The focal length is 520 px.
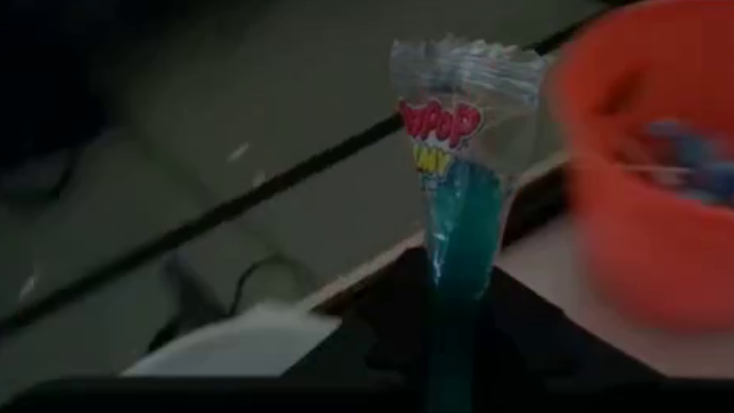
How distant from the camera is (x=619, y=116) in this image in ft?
0.941

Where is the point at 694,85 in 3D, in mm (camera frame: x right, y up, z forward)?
(180, 66, 271)

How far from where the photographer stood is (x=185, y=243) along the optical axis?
1.541 m

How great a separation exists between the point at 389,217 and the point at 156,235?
70.6cm

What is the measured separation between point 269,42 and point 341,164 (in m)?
0.839

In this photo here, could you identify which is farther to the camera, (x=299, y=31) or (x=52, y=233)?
(x=299, y=31)

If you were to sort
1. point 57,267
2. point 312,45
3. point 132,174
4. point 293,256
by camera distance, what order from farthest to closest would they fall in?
point 312,45, point 132,174, point 57,267, point 293,256

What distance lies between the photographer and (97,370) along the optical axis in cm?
133.8

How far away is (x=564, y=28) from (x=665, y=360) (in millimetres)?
1802

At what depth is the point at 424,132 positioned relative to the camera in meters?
0.088

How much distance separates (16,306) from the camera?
153.5 centimetres

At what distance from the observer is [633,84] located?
27.5 cm

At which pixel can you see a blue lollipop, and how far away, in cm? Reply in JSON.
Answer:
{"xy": [456, 156], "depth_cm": 8.5}

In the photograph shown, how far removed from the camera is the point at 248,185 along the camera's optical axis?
1635 millimetres

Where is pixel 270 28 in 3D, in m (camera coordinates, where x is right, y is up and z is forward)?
(-0.411, 0.766, 2.223)

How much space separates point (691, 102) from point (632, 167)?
48 mm

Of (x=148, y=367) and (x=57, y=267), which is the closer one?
(x=148, y=367)

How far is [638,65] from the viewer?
0.267 metres
